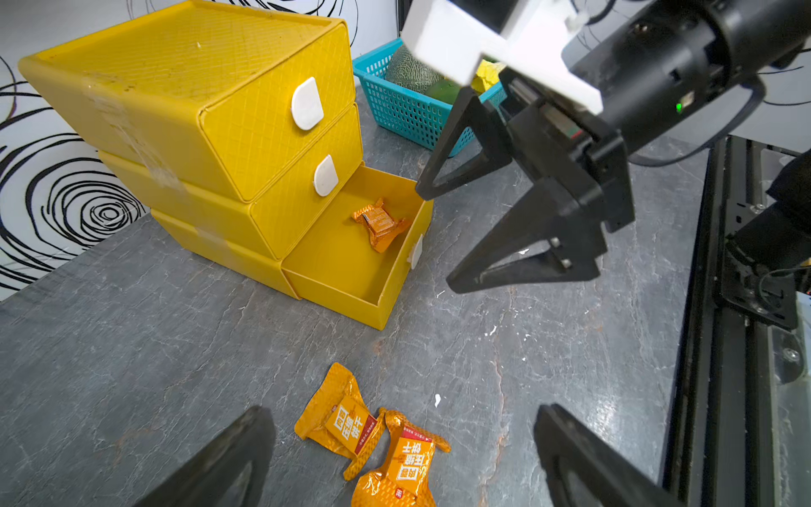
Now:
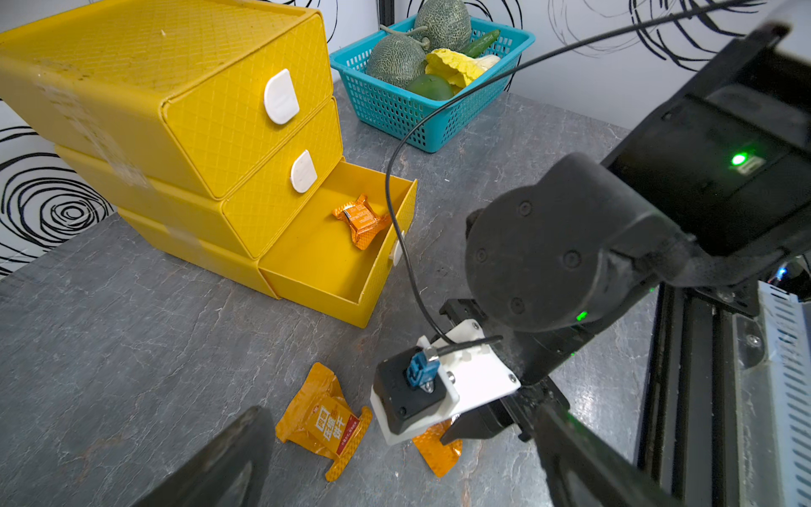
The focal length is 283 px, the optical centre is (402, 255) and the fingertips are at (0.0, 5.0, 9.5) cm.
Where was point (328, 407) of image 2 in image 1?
[346, 406]
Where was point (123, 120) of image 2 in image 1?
[163, 127]
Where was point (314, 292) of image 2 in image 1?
[334, 293]
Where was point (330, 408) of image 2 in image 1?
[348, 408]
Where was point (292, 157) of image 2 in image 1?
[316, 161]
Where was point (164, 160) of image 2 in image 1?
[198, 164]
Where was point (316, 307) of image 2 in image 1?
[335, 308]
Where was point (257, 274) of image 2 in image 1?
[279, 275]
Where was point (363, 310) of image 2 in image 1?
[381, 312]
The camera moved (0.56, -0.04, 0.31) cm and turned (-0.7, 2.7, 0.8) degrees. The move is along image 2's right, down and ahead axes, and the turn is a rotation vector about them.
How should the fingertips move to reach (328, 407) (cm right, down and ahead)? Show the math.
In image 1: (346, 406)
Lens distortion: small
Without the rotation = (346, 406) rotated by (0.7, -2.7, -0.8) degrees = (335, 404)
Disparity in x = 335 - 328 = 7 px, too small to triangulate
Depth ≈ 26.5 cm
Right of the camera ≈ -7.0 cm
Down from the camera ≈ 13.2 cm
From the fingertips = (right, down, depth) - fingertips = (-7.0, 13.2, 26.5) - (0.0, 5.0, 9.5) = (-7.0, 8.2, 17.0) cm
Is that point where the fingertips would close? no
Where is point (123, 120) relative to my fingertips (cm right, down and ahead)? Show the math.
In image 1: (163, 127)
Lens distortion: small
Without the rotation = (163, 127) rotated by (0.7, -2.7, -0.8) degrees = (136, 121)
Disparity in x = 136 - 123 = 13 px
Pixels from centre = 136 - 402 = -266 px
Depth = (focal length · move right - pixels from centre · move ahead) / disparity = (283 · 0.56 - (-266) · 0.31) / 13 = (158.48 - (-82.46)) / 13 = 240.94 / 13 = 18.5 cm
Right of the camera ≈ -18.3 cm
Down from the camera ≈ -8.3 cm
From the fingertips = (right, down, depth) - fingertips = (-18.3, -8.3, 18.5) - (0.0, 5.0, 9.5) = (-18.3, -13.3, 9.0) cm
Is that point where the fingertips would close? no
